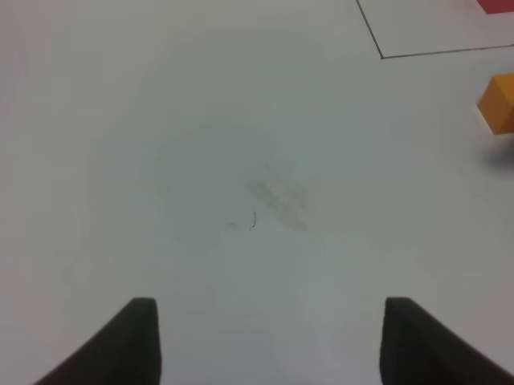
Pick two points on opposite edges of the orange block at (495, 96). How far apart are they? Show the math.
Actual size: about 5.0 cm
Edges: (495, 75), (495, 134)
Apparent size = 134 - 75 = 59 px
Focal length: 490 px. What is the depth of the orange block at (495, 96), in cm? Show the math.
Depth = focal length * actual size / apparent size = 490 * 5.0 / 59 = 41.5 cm
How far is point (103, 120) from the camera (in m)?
0.446
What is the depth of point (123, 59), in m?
0.493
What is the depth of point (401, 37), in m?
0.501
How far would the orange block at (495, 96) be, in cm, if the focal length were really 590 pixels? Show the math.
Depth = focal length * actual size / apparent size = 590 * 5.0 / 59 = 50.0 cm
